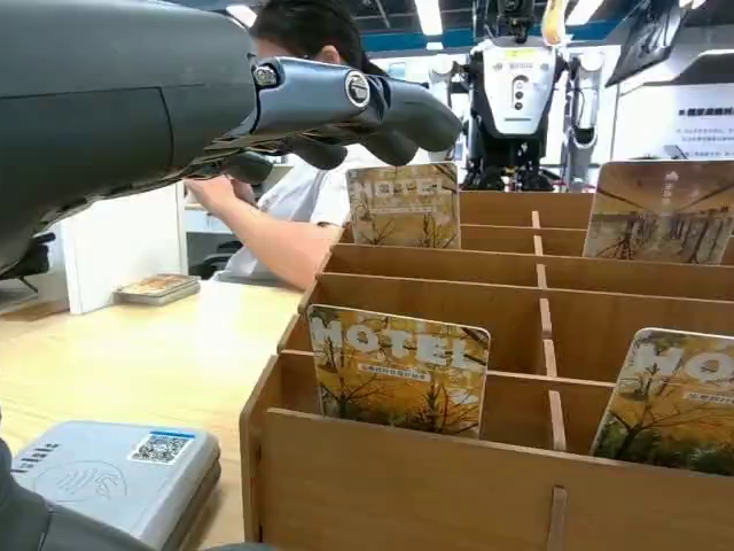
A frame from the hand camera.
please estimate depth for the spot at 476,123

About 70.0 inches from the camera.

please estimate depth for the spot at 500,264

About 9.0 inches from the camera.

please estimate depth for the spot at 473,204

About 11.0 inches from the camera.

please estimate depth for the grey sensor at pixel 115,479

About 7.4 inches from the camera.

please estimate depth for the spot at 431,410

About 6.2 inches from the camera.

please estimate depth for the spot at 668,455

About 5.8 inches from the camera.

